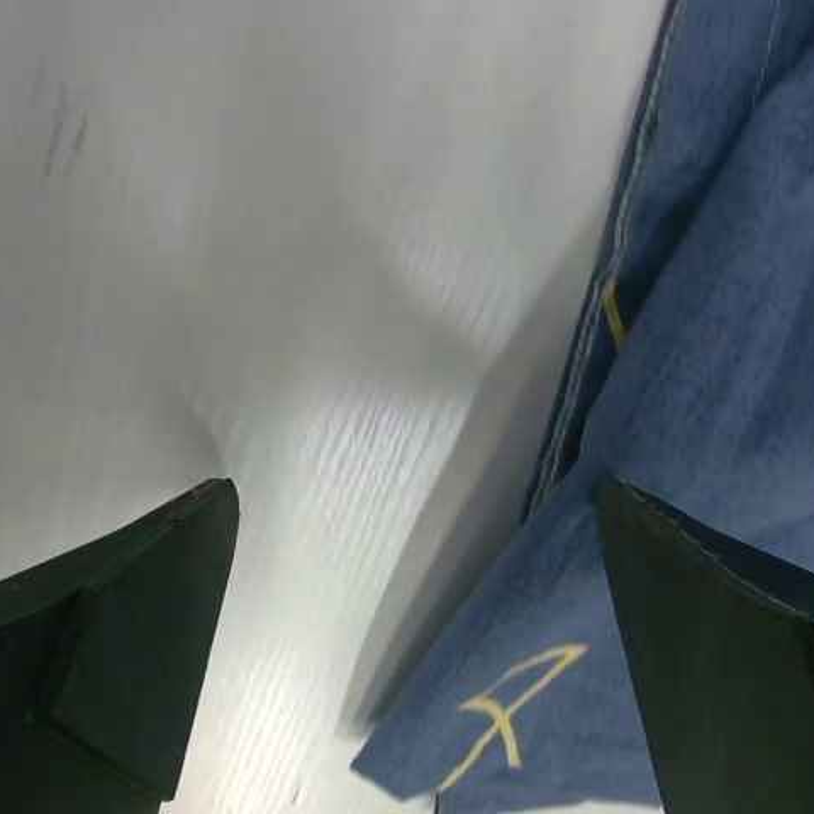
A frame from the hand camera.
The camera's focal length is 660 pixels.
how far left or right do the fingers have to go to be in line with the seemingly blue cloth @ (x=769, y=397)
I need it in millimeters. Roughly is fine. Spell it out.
Seventy-nine millimetres right
